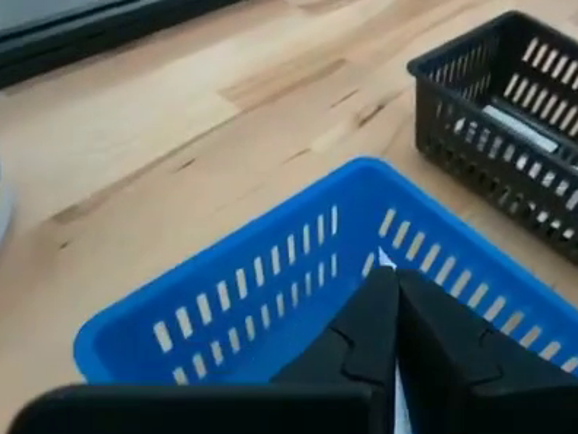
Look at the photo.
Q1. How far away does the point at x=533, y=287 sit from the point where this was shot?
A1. 13.7 centimeters.

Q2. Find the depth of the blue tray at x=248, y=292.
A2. It's 16.2 centimeters away.

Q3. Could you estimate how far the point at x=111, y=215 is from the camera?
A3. Depth: 22.1 centimeters.

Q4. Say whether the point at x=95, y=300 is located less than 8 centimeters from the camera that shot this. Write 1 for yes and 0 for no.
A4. 0

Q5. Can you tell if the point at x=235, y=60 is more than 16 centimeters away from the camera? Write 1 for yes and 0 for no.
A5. 1

